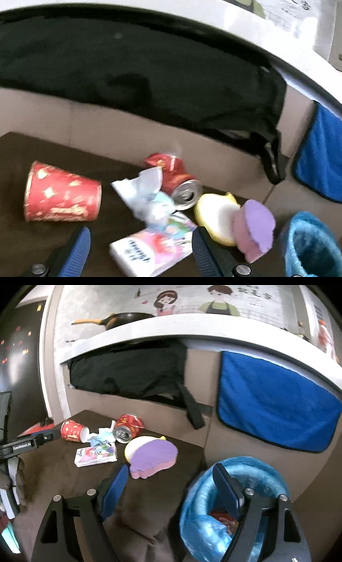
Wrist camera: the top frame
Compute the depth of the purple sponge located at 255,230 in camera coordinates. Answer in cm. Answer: 24.4
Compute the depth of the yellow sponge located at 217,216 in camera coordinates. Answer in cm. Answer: 29.2
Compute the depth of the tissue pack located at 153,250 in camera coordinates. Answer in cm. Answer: 18.9
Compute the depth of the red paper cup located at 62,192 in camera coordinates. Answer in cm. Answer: 18.8
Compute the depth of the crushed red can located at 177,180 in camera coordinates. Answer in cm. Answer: 28.5
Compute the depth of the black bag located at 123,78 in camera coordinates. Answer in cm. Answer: 31.6
